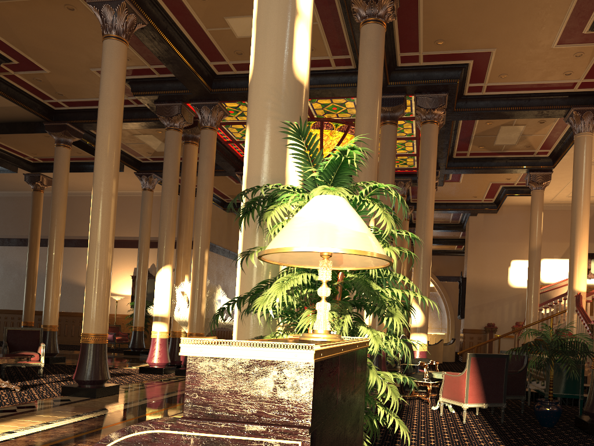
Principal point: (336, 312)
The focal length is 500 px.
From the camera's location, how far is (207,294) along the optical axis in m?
11.6

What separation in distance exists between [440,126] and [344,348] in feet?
35.8

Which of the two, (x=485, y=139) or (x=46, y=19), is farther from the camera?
(x=485, y=139)

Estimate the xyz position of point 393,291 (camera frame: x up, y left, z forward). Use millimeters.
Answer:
(95, -254, 2263)

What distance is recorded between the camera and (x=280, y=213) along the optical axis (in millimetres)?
2205

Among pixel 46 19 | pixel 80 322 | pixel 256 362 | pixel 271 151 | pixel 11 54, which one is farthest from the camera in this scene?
pixel 80 322

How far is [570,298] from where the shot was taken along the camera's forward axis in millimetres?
10396

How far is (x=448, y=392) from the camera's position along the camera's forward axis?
6.75 m

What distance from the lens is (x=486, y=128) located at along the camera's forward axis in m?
12.4

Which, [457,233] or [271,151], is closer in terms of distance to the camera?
[271,151]

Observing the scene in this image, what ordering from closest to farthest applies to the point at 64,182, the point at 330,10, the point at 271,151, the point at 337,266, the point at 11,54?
the point at 337,266 → the point at 271,151 → the point at 330,10 → the point at 11,54 → the point at 64,182

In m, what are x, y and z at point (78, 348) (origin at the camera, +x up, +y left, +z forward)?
(-1.30, 9.40, 18.35)

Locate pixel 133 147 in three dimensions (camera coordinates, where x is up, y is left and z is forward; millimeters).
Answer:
(4869, 6077, 14883)

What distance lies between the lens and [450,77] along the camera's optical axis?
31.5 feet

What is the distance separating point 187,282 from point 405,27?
7.04 metres

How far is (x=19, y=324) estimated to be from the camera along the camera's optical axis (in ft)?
69.0

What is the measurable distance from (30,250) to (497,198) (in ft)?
53.9

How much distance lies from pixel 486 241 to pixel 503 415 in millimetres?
14784

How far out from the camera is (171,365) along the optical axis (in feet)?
38.1

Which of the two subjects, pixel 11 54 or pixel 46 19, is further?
pixel 11 54

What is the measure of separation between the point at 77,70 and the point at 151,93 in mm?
1476

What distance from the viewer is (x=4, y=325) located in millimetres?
21132

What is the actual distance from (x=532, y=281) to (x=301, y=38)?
43.0 feet
